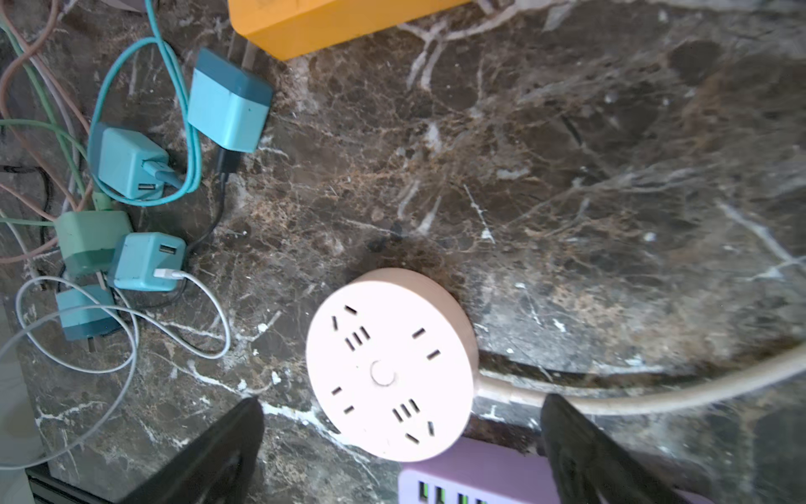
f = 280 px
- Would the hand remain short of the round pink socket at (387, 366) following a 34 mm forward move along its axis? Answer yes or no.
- Yes
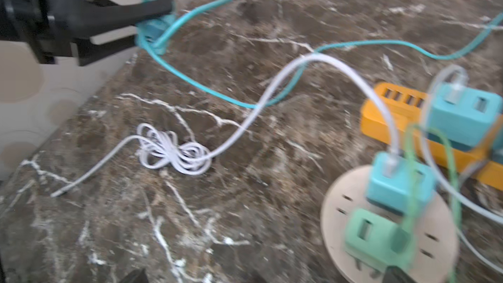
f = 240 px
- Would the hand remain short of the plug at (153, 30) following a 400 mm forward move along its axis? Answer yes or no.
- No
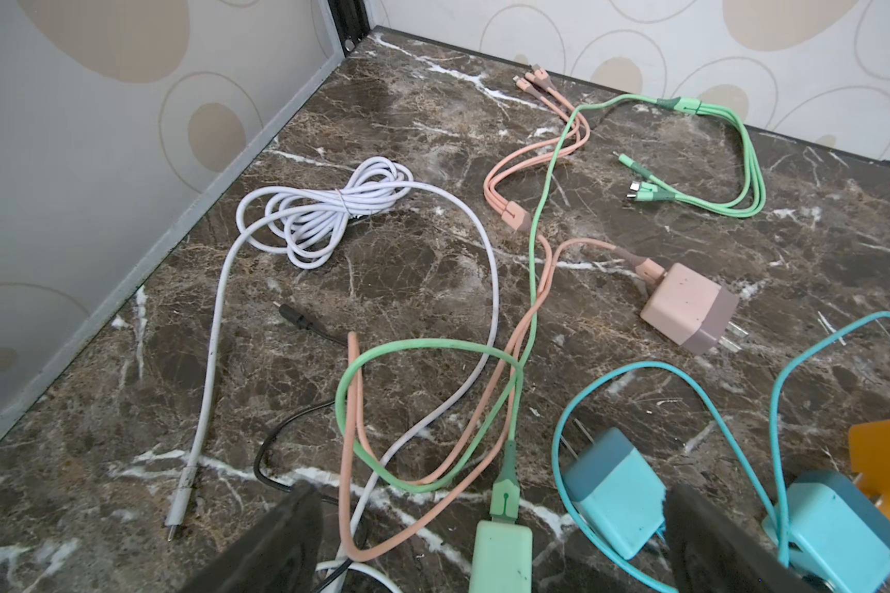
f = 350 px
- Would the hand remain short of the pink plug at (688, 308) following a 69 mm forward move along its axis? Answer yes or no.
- Yes
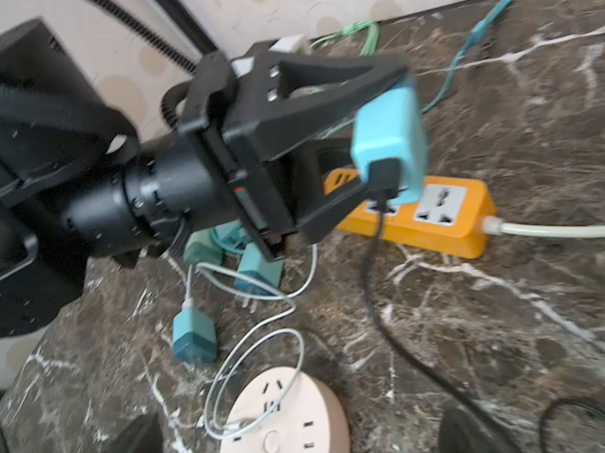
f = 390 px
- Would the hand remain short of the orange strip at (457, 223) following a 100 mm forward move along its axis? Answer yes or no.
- Yes
